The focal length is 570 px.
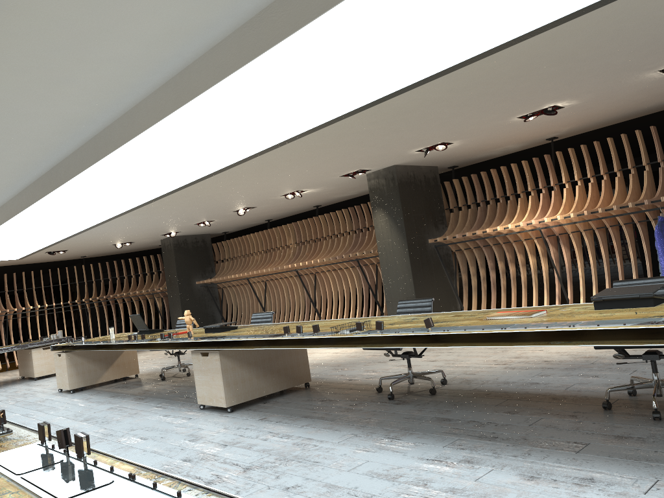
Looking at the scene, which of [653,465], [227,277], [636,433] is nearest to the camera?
[653,465]

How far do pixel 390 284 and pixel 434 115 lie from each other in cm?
360

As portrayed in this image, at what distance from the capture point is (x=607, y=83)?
606 cm

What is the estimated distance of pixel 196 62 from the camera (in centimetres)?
384

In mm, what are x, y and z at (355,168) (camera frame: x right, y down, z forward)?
(363, -1085, 8809)

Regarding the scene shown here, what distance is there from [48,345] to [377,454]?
411 inches

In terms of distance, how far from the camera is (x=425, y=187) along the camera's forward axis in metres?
9.45

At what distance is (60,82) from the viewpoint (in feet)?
12.8

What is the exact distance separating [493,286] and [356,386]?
404 centimetres

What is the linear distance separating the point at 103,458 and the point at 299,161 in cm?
608

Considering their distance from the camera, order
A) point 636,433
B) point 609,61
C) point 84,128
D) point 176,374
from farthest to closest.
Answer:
point 176,374, point 609,61, point 84,128, point 636,433

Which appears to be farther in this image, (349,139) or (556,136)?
(556,136)

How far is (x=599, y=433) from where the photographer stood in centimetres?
357

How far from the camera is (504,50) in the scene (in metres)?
4.57

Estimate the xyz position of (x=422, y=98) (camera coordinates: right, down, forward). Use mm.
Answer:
(876, -1365, 5570)

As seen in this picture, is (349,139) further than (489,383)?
Yes

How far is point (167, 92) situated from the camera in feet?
13.6

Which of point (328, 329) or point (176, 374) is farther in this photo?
point (176, 374)

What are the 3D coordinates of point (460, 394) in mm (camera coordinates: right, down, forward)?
(1136, 1379, 5102)

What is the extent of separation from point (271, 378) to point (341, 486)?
9.56 feet

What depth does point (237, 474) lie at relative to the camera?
381 centimetres

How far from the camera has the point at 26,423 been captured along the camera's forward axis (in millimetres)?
6897

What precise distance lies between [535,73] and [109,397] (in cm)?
669
